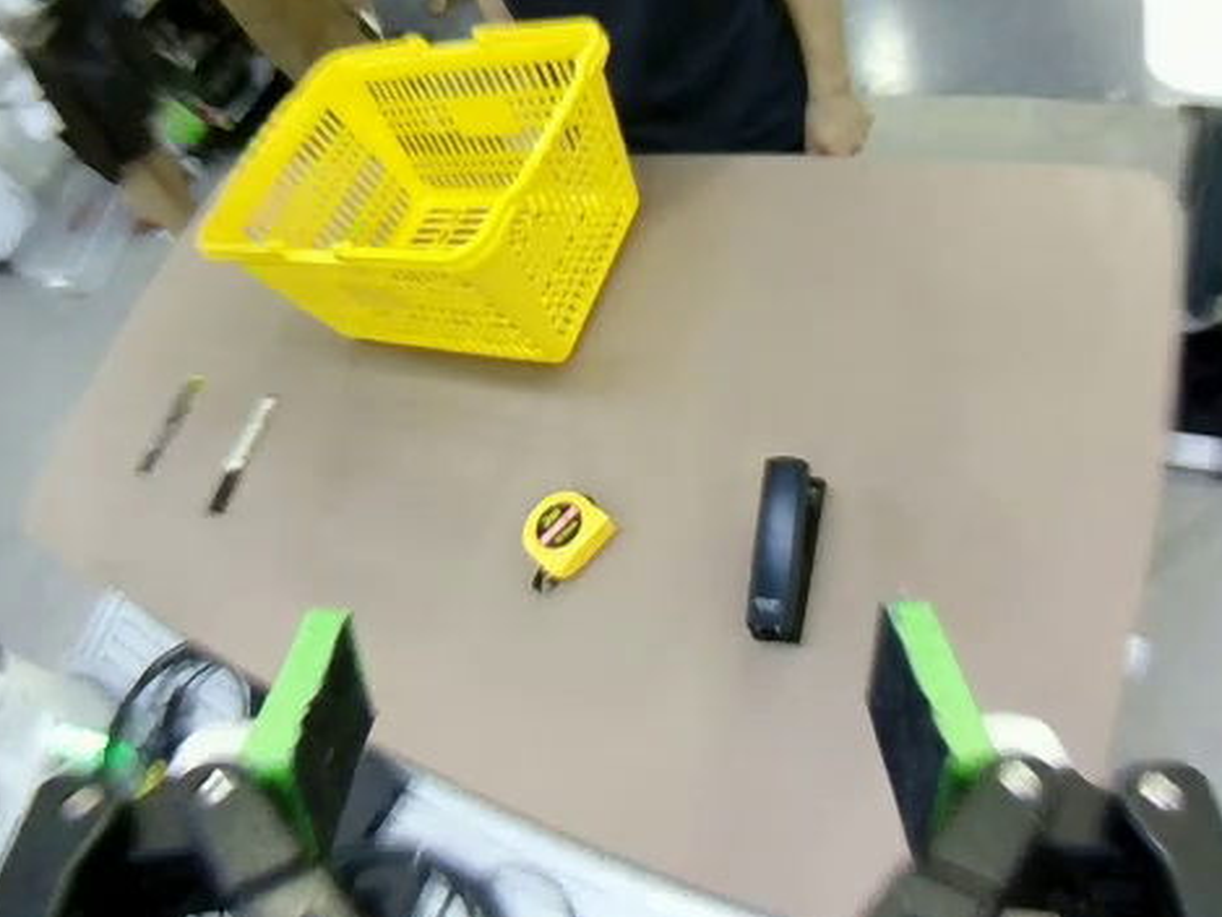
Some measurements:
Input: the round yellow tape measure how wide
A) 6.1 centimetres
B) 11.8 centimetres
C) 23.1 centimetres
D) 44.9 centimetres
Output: A
